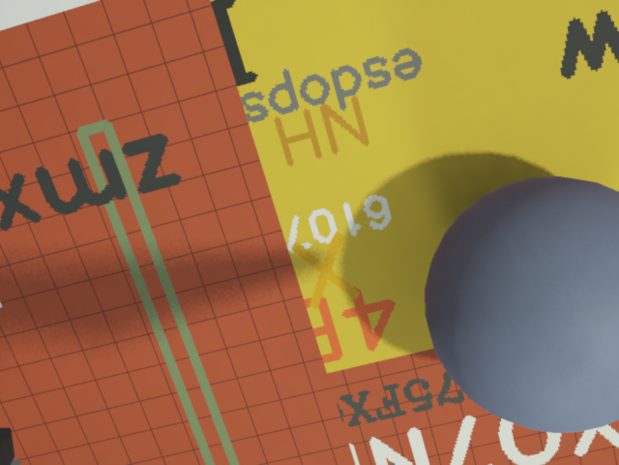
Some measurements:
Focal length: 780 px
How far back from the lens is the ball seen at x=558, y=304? Maybe 175 millimetres.
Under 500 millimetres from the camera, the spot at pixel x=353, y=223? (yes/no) Yes
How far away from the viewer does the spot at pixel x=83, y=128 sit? It's roughly 229 millimetres from the lens.
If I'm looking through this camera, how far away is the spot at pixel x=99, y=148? 231 millimetres.
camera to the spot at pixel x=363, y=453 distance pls The depth is 265 millimetres.
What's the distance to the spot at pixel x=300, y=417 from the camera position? I'd estimate 261 millimetres.
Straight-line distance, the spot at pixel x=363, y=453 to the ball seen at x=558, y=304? They're about 114 millimetres apart.
